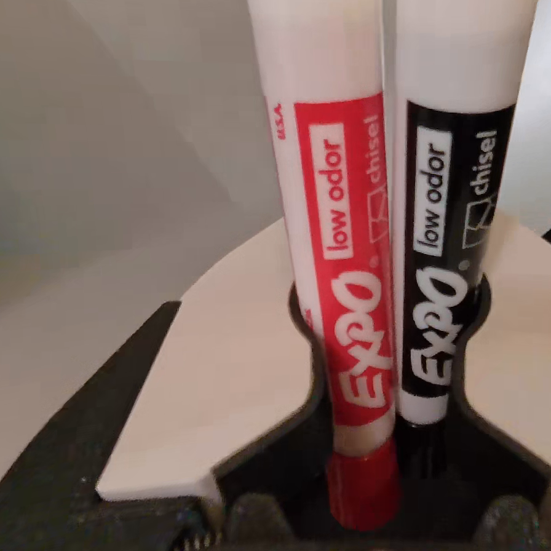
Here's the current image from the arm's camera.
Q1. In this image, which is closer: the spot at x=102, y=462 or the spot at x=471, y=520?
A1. The spot at x=102, y=462

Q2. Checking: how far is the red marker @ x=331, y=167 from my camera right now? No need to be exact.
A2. 71 millimetres

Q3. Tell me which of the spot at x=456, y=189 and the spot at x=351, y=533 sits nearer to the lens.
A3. The spot at x=456, y=189

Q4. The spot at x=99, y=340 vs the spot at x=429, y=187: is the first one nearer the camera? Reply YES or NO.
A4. NO

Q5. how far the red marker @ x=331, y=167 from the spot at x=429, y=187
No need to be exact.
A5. 15 millimetres

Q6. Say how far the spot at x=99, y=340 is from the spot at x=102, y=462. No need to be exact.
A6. 101 millimetres

